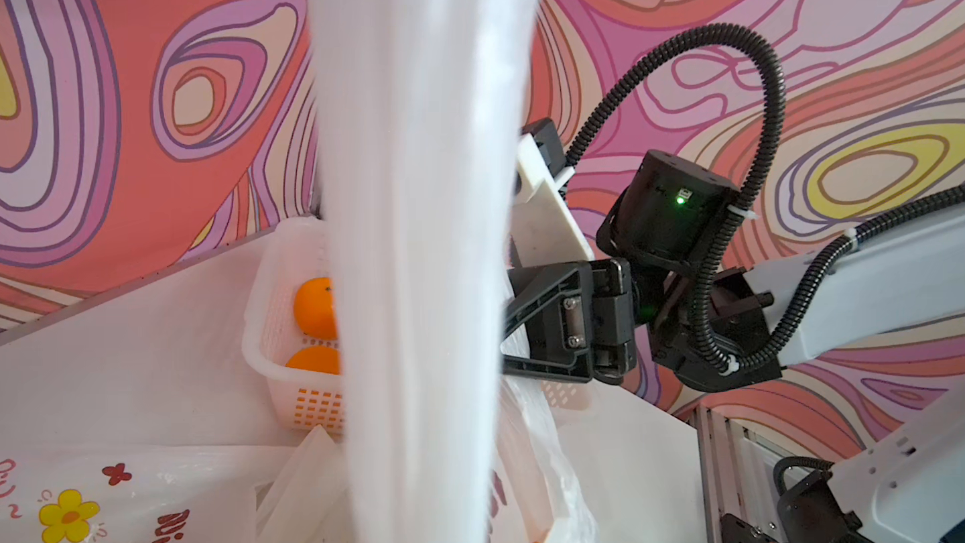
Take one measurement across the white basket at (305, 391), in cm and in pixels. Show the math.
Actual span ≈ 22.7 cm
Opposite edges: (279, 224), (297, 428)
Span in the image = sqrt((297 - 279)^2 + (428 - 224)^2) = 205 px
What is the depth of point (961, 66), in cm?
45.5
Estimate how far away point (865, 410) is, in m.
0.62
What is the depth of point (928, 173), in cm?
49.7
